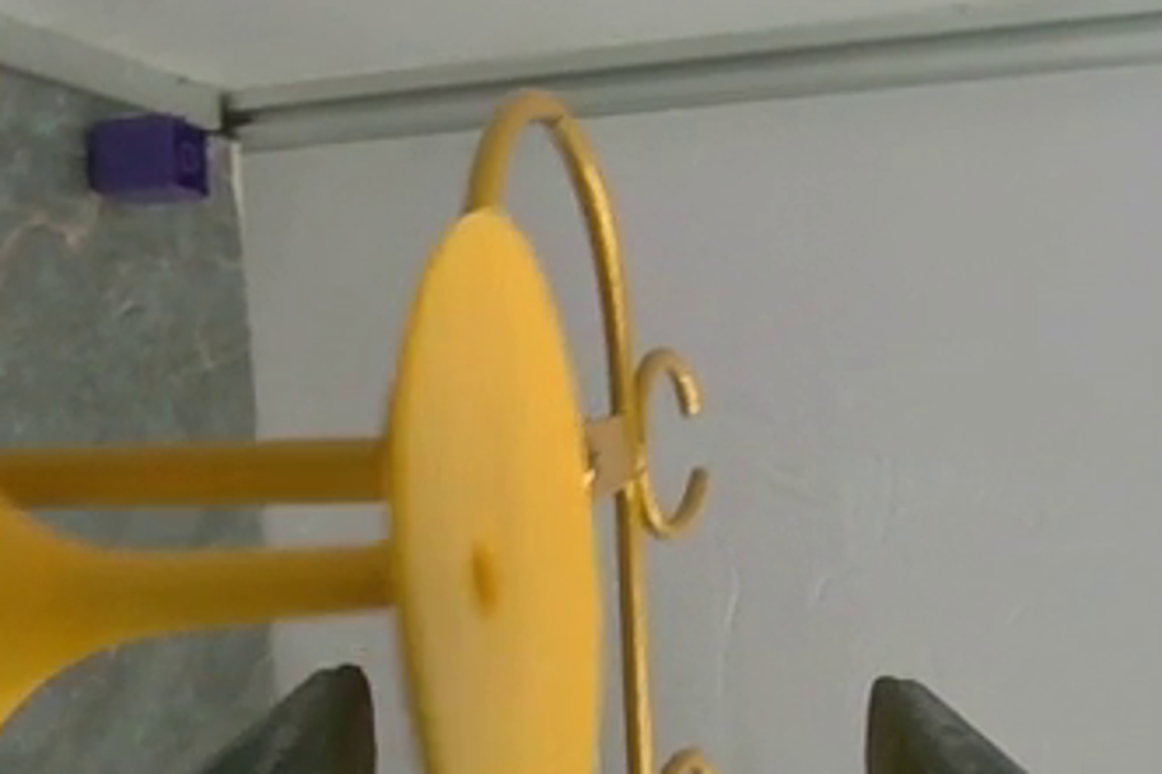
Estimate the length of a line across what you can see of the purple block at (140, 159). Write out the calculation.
Actual size: about 5.1 cm
Opposite edges: (89, 159), (208, 159)
Size in pixels = 208 - 89 = 119 px
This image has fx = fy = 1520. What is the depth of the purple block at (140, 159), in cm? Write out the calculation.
Depth = focal length * actual size / size in pixels = 1520 * 5.1 / 119 = 65.1 cm
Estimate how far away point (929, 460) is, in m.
0.768
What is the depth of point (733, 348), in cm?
78.6
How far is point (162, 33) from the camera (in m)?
0.675
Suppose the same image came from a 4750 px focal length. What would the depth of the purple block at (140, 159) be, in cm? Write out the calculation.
Depth = focal length * actual size / size in pixels = 4750 * 5.1 / 119 = 203.6 cm
